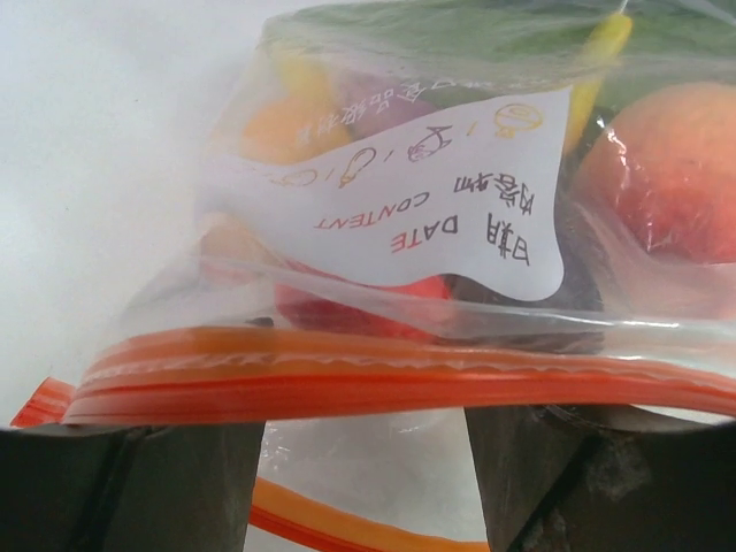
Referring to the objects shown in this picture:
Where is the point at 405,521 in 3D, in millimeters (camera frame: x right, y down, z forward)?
(11, 81, 148)

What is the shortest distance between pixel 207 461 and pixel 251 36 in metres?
0.296

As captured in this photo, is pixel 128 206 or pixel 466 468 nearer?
pixel 466 468

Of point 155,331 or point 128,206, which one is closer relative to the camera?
point 155,331

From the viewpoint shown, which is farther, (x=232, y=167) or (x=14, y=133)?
(x=14, y=133)

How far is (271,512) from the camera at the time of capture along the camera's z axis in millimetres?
149

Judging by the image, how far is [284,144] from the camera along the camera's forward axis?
240mm

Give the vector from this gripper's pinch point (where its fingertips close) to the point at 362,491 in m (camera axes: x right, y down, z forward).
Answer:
(-0.001, 0.055, 0.003)

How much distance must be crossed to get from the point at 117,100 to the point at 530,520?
30.9 cm

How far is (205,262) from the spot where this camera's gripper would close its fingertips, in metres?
0.096

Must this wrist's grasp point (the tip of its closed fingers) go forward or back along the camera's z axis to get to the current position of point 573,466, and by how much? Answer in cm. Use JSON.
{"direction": "back", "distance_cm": 8.4}

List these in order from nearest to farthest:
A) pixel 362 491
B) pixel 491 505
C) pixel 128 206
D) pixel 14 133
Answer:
1. pixel 491 505
2. pixel 362 491
3. pixel 128 206
4. pixel 14 133

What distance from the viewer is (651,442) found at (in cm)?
4.8

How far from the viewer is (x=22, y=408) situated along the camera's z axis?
177mm

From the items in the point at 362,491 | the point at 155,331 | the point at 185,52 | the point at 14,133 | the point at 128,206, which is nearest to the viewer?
the point at 362,491

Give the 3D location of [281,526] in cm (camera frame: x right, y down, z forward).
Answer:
(-3.0, 8.3, 14.7)

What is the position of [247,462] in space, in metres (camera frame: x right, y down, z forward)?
(-0.033, 0.049, 0.117)

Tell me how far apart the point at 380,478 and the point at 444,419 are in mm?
31

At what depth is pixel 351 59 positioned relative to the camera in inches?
10.94

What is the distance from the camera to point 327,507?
150mm

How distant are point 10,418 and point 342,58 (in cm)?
25.2

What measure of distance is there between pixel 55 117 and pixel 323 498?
0.273 meters

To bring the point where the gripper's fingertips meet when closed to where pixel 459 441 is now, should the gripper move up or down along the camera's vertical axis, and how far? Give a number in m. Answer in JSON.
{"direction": "down", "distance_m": 0.040}

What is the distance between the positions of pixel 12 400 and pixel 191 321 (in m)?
0.077

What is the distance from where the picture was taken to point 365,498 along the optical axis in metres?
0.152

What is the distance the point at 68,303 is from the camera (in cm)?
20.2

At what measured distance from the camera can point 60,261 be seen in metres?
0.214
